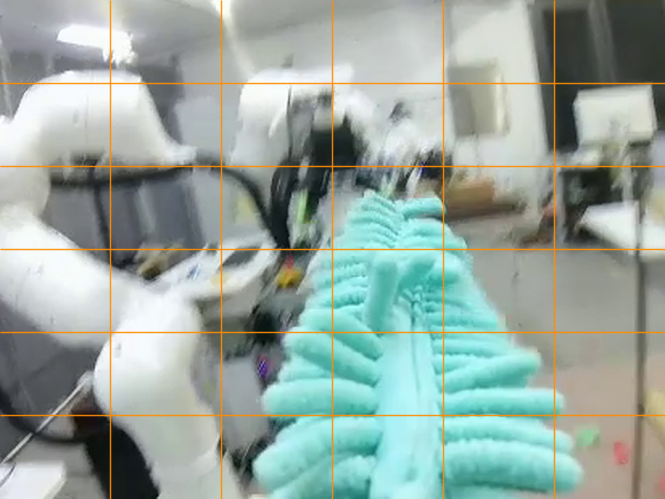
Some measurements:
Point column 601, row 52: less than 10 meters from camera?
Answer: Yes.
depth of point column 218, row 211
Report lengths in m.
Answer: Roughly 3.99 meters.
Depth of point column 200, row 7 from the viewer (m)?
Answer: Roughly 4.26 meters.
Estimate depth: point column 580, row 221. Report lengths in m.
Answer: Roughly 5.18 meters.
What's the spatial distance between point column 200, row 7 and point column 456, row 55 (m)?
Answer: Roughly 3.06 meters.
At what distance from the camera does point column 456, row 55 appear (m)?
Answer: Roughly 6.13 meters.
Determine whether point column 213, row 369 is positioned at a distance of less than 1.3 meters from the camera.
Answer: No.
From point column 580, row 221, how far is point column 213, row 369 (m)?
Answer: Roughly 4.09 meters.
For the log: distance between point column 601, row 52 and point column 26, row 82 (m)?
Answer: Roughly 6.21 meters.
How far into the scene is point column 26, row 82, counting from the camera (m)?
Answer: Roughly 3.56 meters.
